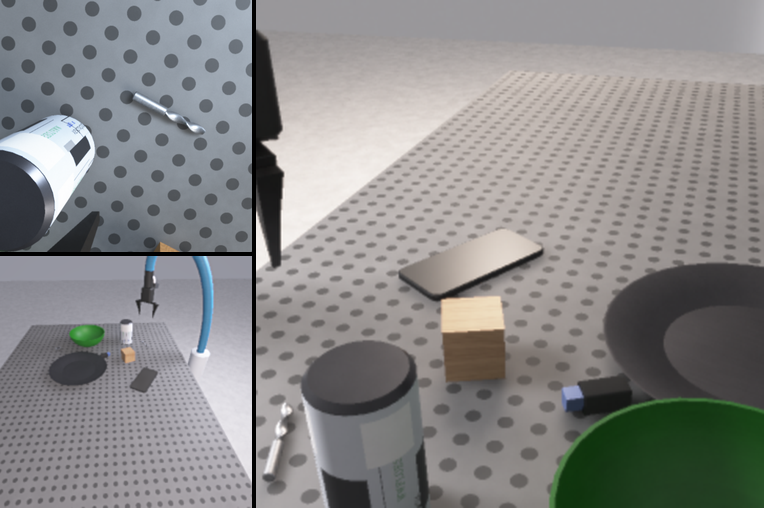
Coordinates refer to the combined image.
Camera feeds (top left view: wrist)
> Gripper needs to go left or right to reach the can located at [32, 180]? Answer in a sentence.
In the photo, the can located at [32, 180] is found to the left of the gripper.
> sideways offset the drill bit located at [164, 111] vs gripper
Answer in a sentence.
To line the gripper up with the drill bit located at [164, 111], it needs to move 0.005 meters left.
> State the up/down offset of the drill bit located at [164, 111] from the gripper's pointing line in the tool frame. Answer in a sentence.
The up/down offset of the drill bit located at [164, 111] from the tool axis, in the gripper's frame, is 0.016 meters up.
